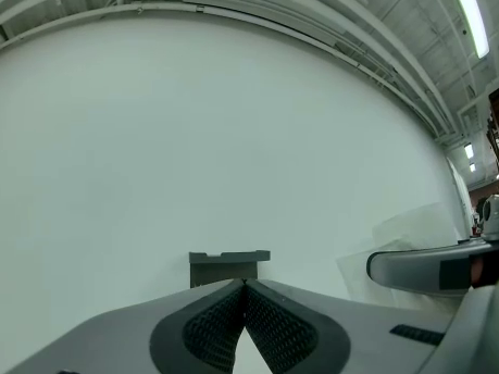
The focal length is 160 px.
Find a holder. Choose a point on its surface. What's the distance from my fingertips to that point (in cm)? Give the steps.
Where the fingertips would meet: pixel (254, 276), depth ≈ 11.0 cm
Holder: pixel (228, 266), depth ≈ 38.8 cm
Forward = object depth − fingertip depth = 38.8 − 11.0 = 27.8 cm
Right of the fingertips ≈ -4.3 cm
Down from the fingertips ≈ 11.1 cm
Total distance = √(forward² + right² + down²) = √(27.8² + (-4.3)² + 11.1²) = 30.2 cm
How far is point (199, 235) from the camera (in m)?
0.398
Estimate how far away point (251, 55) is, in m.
0.740
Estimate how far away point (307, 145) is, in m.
0.589
